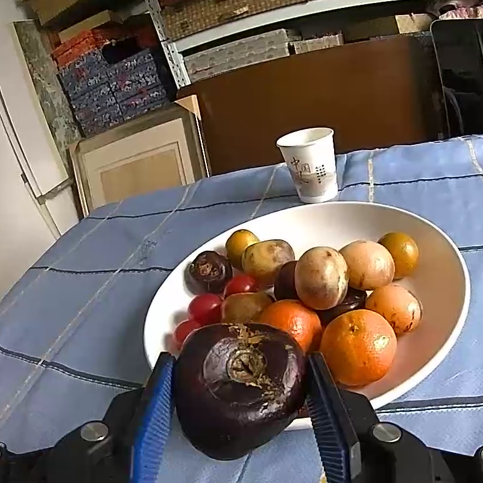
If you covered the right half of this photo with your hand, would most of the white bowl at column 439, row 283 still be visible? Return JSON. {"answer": "no"}
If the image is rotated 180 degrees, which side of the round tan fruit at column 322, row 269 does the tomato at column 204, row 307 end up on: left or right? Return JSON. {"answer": "right"}
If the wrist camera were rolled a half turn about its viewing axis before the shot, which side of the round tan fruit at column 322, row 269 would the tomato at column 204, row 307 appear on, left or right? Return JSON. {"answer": "right"}
